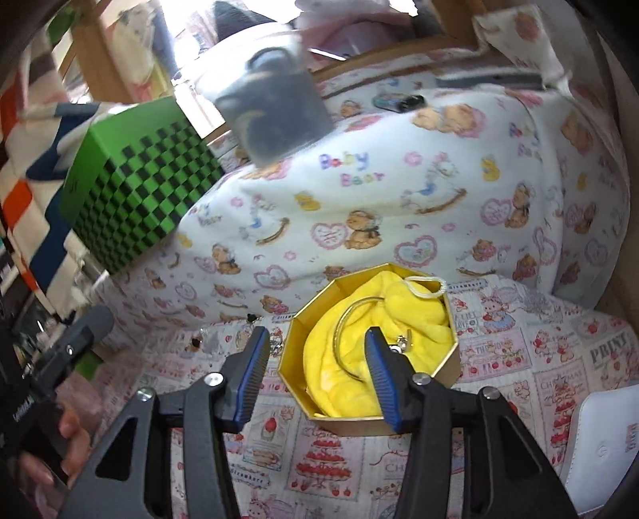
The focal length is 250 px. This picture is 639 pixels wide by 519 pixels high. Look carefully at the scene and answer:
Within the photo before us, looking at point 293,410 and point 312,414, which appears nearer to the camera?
point 312,414

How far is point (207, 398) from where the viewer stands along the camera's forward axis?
0.065 metres

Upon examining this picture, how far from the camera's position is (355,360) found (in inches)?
6.33

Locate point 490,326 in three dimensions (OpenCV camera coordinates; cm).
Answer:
(13.0, 4.3, 14.8)

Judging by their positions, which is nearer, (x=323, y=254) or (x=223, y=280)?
(x=323, y=254)

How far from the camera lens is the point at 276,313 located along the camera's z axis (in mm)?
268

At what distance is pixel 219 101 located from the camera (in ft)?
0.460

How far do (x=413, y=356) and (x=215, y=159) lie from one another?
11.53 inches

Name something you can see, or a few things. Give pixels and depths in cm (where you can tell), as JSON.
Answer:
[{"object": "white pouch", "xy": [603, 443]}, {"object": "small earring", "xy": [403, 341], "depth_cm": 14.5}, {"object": "gold octagonal box", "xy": [447, 369], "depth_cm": 11.1}, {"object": "silver bangle", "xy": [344, 331]}]

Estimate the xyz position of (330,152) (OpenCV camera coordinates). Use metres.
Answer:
(0.007, -0.073, 0.141)

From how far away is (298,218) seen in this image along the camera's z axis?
18.3 centimetres

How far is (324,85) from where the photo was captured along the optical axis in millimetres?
196

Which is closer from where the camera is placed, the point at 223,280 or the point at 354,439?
the point at 354,439

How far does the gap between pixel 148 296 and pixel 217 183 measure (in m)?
0.204

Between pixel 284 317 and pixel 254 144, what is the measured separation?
0.171 metres

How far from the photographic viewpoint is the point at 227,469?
0.145 ft

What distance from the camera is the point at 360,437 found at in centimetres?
13.2

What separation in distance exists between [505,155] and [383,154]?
0.087 metres
